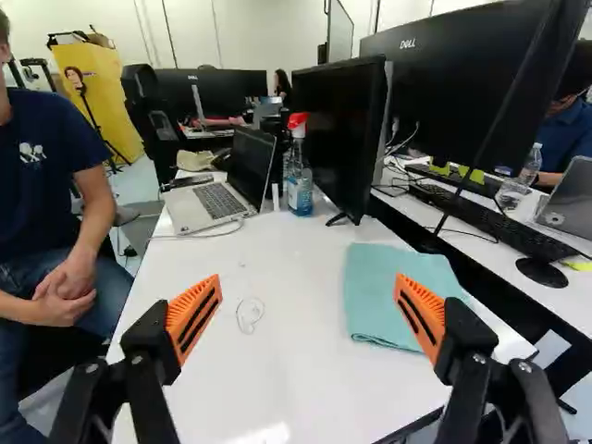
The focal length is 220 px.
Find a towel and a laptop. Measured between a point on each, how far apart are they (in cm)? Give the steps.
Towel: pixel (388, 301), depth ≈ 38.4 cm
Laptop: pixel (215, 202), depth ≈ 70.2 cm
Difference across the image ≈ 48.0 cm
Depth difference = 70.2 - 38.4 = 31.8 cm
Straight-line distance = sqrt(difference across the image^2 + depth difference^2) = sqrt(48.0^2 + 31.8^2) = 57.6 cm
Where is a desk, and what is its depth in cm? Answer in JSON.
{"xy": [290, 379], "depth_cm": 28.6}
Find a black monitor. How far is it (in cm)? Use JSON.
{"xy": [343, 129], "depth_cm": 51.5}
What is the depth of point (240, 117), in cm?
191.7
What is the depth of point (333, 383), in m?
0.283
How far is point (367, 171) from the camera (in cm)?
47.5
